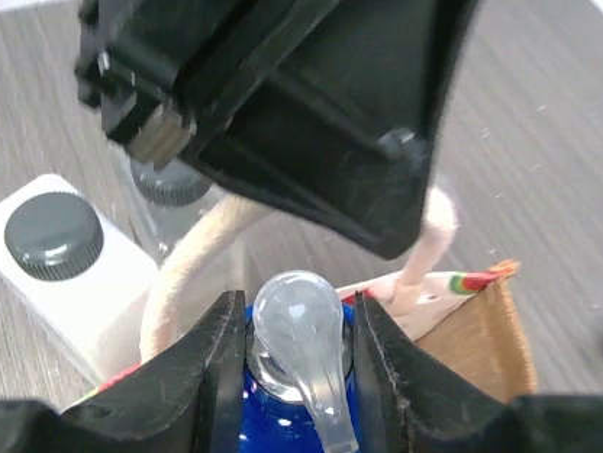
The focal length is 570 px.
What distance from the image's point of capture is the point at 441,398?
0.08m

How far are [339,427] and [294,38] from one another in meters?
0.09

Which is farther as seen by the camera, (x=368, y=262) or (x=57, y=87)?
(x=57, y=87)

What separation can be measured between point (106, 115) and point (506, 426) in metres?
0.07

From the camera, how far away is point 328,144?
123 millimetres

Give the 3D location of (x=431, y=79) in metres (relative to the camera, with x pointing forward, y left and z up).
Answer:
(0.120, -0.027, 0.031)

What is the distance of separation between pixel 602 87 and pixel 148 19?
1.936 ft

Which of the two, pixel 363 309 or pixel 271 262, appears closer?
pixel 363 309

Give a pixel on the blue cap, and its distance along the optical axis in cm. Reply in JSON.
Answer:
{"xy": [294, 423], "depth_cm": 15.2}

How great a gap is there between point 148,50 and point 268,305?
0.248 ft

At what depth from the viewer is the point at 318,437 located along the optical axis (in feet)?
0.50

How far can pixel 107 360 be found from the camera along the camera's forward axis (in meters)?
0.22

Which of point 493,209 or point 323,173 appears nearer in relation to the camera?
point 323,173

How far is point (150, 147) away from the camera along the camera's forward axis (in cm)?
8.5

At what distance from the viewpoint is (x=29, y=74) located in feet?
1.62

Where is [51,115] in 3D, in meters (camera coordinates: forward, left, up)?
(0.473, 0.206, 0.091)

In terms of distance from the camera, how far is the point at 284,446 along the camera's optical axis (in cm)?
15.3

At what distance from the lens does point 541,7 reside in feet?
2.02
